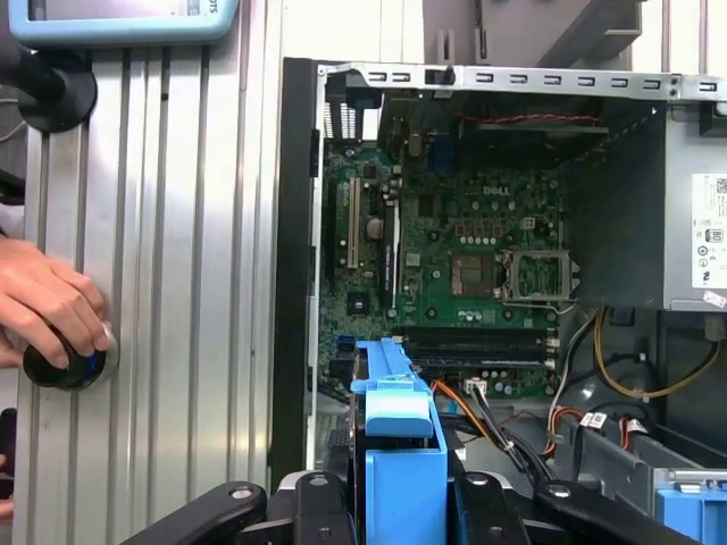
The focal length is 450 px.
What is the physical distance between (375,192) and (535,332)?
0.205 metres

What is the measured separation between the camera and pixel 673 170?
0.303 m

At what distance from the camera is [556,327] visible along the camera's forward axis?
1.441 feet

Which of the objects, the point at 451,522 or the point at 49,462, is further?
the point at 49,462

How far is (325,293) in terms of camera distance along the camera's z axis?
0.436 m

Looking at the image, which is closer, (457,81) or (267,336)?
(457,81)

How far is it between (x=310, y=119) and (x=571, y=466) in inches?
13.99

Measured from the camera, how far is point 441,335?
433 mm

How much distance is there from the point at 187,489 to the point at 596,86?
0.496m

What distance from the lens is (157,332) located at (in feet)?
1.489

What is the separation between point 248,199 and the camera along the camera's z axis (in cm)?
45.7

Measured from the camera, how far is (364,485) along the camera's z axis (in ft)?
0.397

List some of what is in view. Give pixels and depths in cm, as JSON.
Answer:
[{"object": "disk", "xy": [399, 416], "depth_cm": 12.1}, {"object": "round black-and-blue knob", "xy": [77, 370], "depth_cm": 40.8}, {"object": "motherboard", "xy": [456, 250], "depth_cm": 44.0}]

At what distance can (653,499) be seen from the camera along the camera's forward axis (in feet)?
0.967

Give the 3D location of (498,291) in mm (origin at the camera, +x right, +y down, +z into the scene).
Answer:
(134, 13, 438)

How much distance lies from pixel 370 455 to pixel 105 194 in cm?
44.7

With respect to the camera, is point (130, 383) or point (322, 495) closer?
point (322, 495)

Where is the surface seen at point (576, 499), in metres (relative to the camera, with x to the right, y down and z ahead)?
(0.051, 0.052, 0.105)
